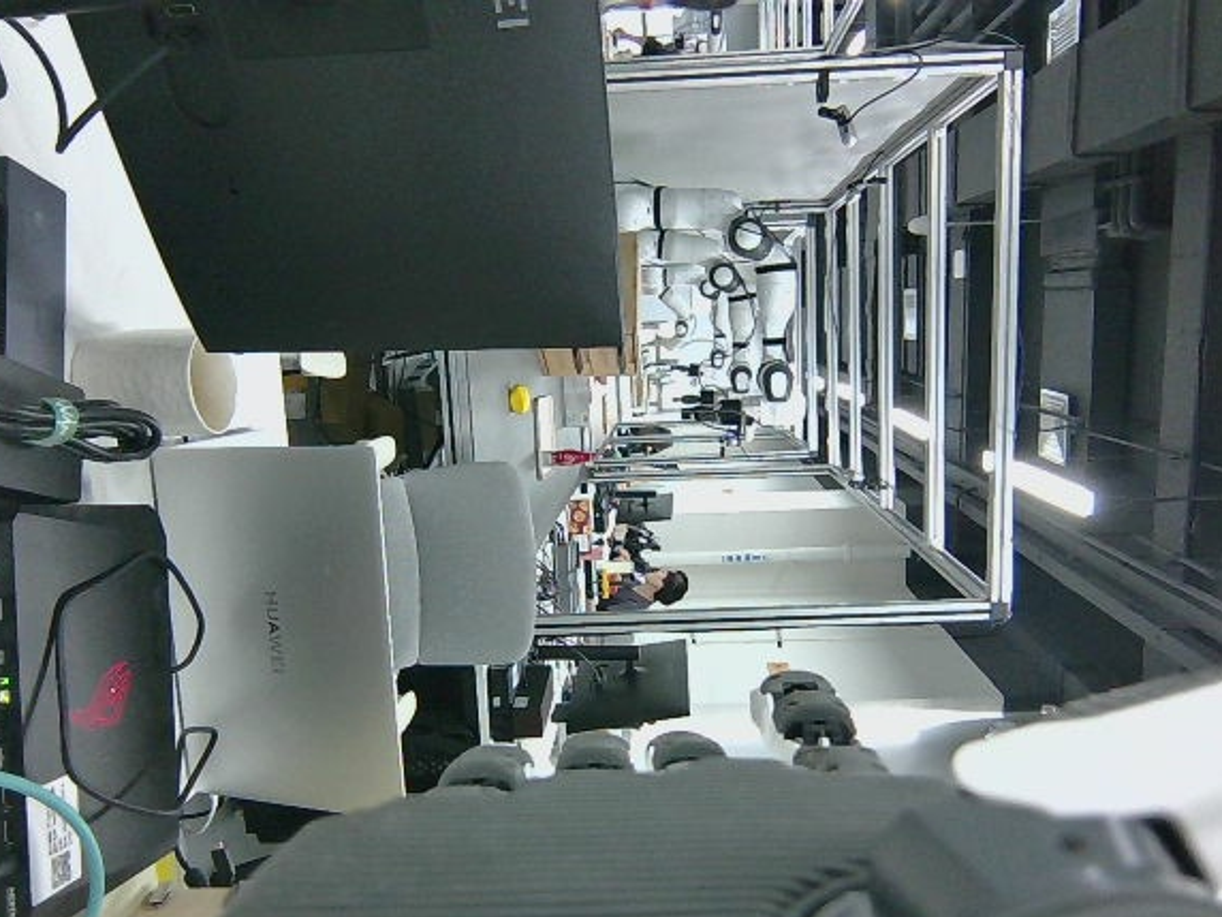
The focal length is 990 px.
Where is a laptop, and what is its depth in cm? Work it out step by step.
Position in the image: (278, 631)
Edges: (263, 448), (291, 804)
Size in the image = √((291 − 263)² + (804 − 448)²) = 357 px
True size ≈ 31.1 cm
Distance = focal length × true size / size in the image = 990 × 31.1 / 357 = 86.2 cm
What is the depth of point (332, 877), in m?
0.094
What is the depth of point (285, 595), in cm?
81.1
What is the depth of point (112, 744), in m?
0.708
